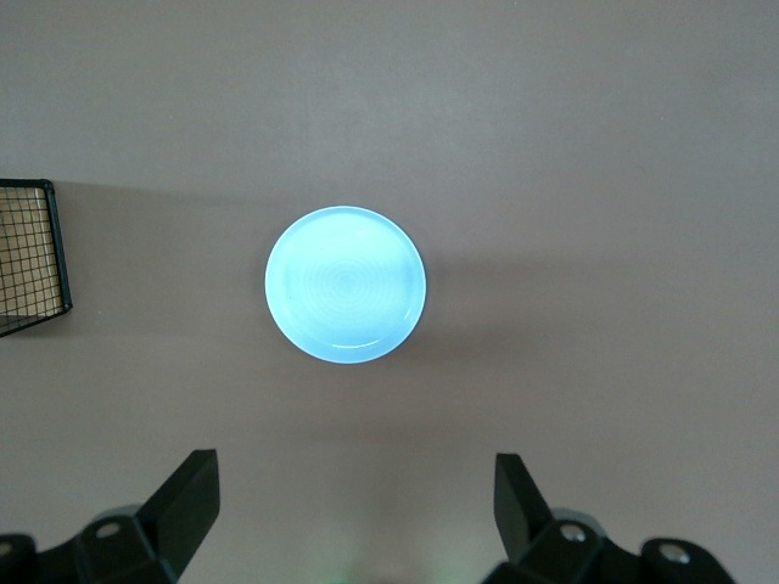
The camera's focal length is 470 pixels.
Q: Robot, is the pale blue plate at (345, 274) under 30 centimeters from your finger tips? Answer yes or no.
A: No
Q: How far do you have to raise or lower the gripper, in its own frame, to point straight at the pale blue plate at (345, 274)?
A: Up 3.7 centimeters
